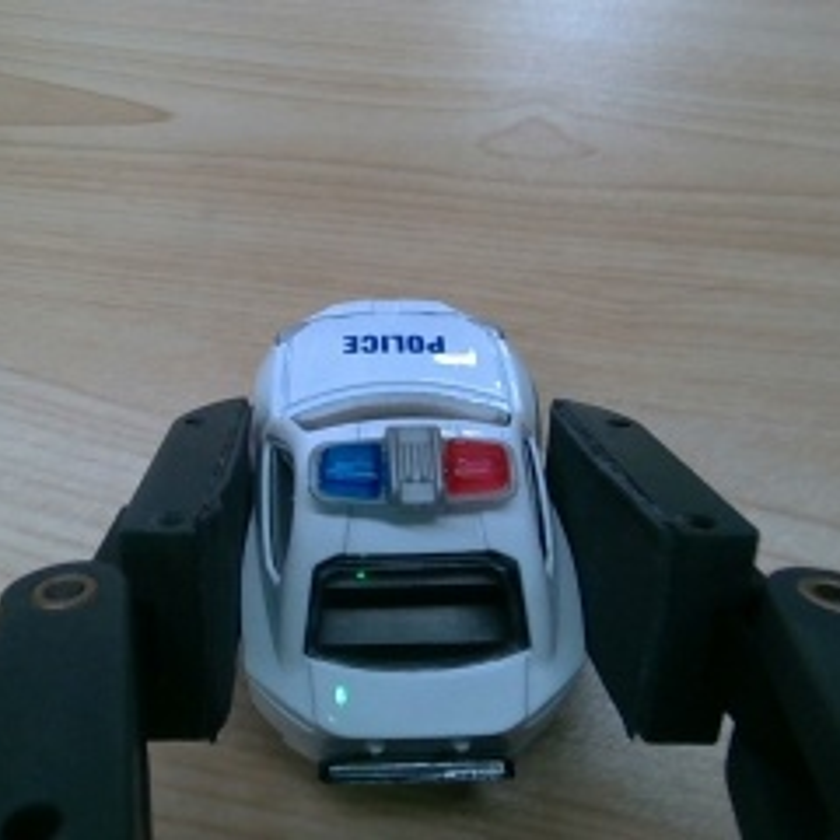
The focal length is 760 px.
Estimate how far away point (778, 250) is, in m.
0.133
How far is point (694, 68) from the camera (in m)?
0.152
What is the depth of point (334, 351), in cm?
9.1
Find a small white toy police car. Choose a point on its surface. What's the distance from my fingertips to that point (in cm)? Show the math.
Where the fingertips would meet: at (394, 478), depth ≈ 11.2 cm
Small white toy police car: at (411, 586), depth ≈ 7.3 cm
Forward = object depth − fingertip depth = 7.3 − 11.2 = -3.9 cm
Right of the fingertips ≈ -0.2 cm
Down from the fingertips ≈ 0.7 cm
Total distance = √(forward² + right² + down²) = √((-3.9)² + (-0.2)² + 0.7²) = 4.0 cm
